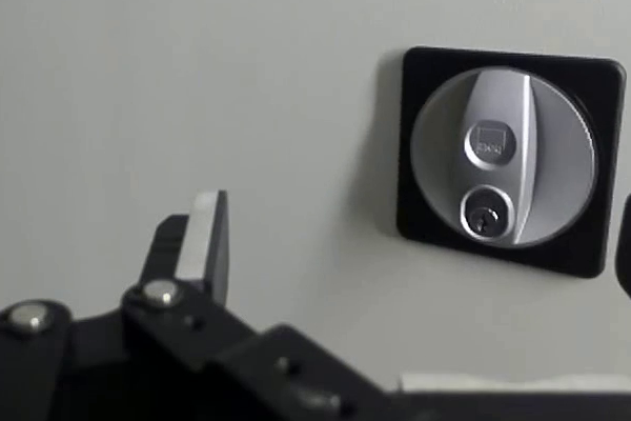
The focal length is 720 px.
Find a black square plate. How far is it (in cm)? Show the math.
Position in the image: (585, 252)
Edge pixels: (399, 154), (615, 170)
Size in pixels = √((615 - 399)² + (170 - 154)²) = 217 px
Real size ≈ 8.7 cm
Depth = focal length × real size / size in pixels = 720 × 8.7 / 217 = 28.9 cm
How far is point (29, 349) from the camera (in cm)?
10.2
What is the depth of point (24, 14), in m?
0.44
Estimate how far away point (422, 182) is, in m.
0.31
